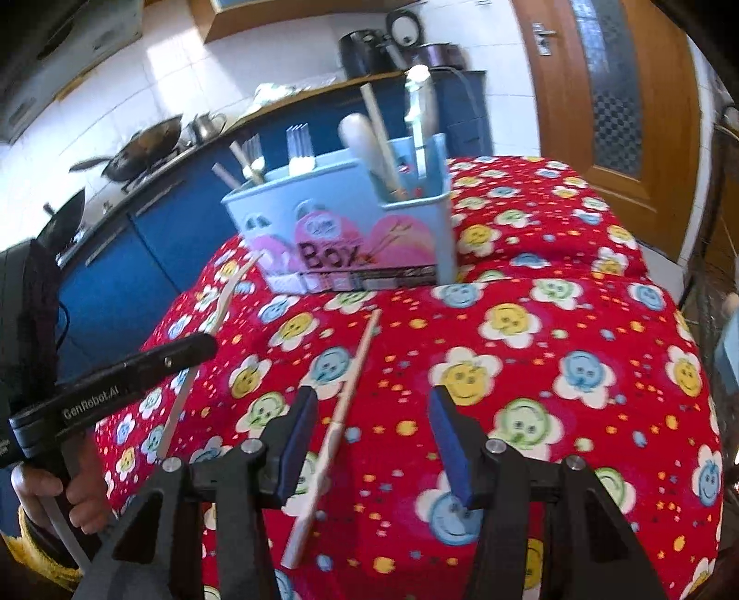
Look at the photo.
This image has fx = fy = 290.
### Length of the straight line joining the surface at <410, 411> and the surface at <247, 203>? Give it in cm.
Somewhere around 20.2 cm.

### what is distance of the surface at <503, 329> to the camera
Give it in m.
Around 0.168 m.

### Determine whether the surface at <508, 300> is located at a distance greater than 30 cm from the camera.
No.

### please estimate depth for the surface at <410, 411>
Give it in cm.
Roughly 15.0 cm.

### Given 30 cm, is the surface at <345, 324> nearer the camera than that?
Yes.

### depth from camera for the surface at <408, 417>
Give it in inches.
It's about 5.8 in away.

